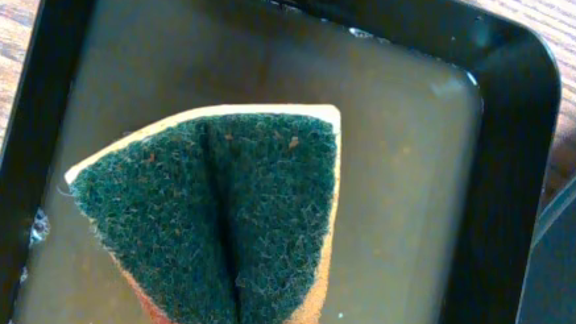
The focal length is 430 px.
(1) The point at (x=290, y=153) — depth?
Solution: Depth: 81 mm.
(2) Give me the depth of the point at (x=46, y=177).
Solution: Close to 144 mm.
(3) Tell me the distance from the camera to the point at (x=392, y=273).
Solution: I'd say 190 mm.
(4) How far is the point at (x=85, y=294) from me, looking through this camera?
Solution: It's roughly 149 mm from the lens.
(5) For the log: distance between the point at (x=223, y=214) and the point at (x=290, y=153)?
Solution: The distance is about 17 mm.
